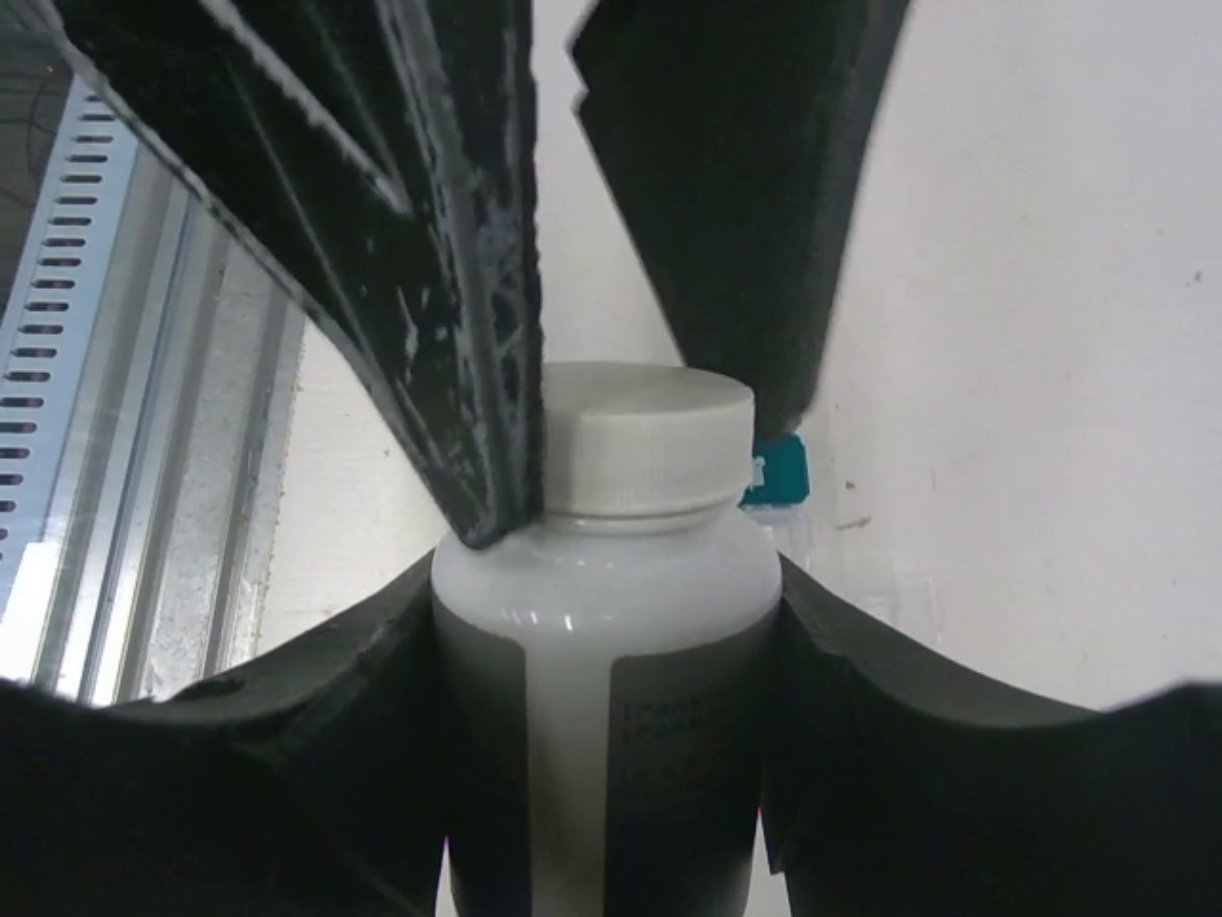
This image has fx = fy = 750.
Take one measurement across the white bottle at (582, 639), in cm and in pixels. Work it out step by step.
Actual size ≈ 4.7 cm
Endpoints: (440, 639), (770, 639)
Size in the image = 770 - 440 = 330 px
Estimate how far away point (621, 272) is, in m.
0.332
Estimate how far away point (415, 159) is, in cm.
6.5
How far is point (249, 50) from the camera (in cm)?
7.4
